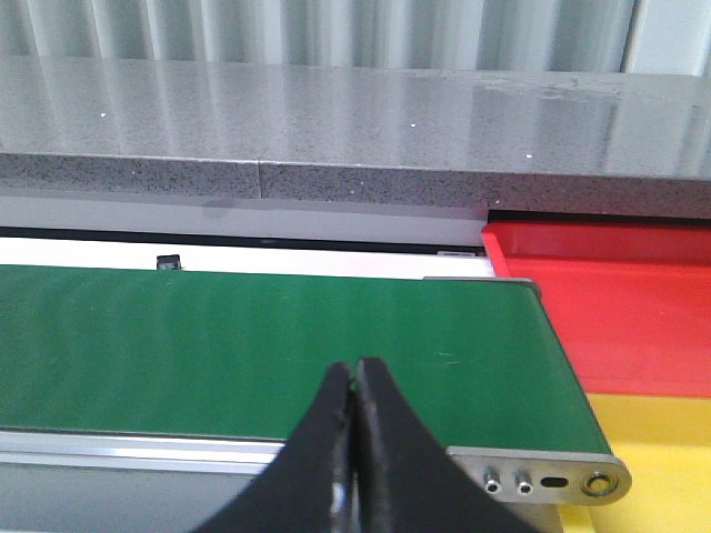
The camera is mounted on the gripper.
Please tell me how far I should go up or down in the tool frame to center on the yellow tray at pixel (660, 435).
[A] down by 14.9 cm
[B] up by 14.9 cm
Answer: [A]
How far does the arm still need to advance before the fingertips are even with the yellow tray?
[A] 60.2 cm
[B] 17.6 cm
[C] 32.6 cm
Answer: [B]
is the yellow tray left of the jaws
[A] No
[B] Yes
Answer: [A]
